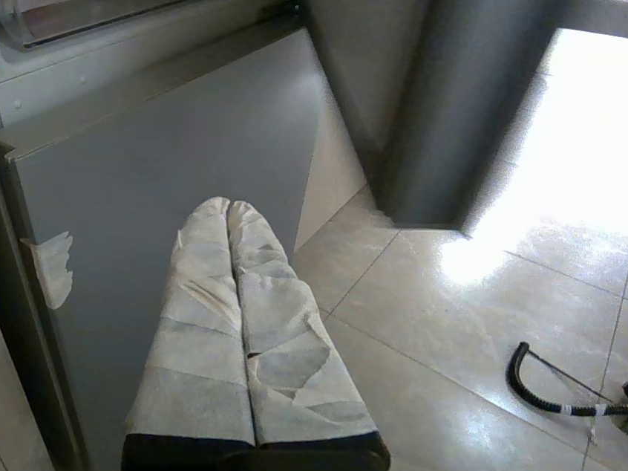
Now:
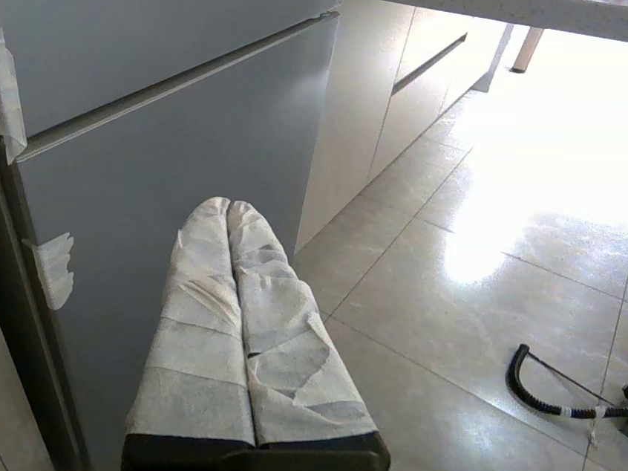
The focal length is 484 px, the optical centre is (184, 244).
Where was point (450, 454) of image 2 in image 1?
[450, 452]
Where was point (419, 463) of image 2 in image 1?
[419, 462]
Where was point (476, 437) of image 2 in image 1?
[476, 435]
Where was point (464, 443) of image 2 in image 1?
[464, 441]
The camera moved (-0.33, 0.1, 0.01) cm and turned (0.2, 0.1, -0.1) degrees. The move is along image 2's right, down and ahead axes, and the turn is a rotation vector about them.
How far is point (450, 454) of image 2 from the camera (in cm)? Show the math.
In image 1: (450, 452)
Lens distortion: small
With the camera's turn undone = (450, 452) rotated by (-0.2, -0.1, 0.1) degrees = (449, 454)
Parallax in x = 449 - 450 = -1 px, too small to triangulate
Depth by eye ≈ 97.7 cm
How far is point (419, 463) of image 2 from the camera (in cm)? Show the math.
In image 1: (419, 462)
Lens distortion: small
With the camera's turn undone = (419, 462) rotated by (-0.2, -0.1, 0.1) degrees = (418, 464)
Parallax in x = 418 - 419 = -1 px, too small to triangulate
Depth by eye ≈ 95.8 cm
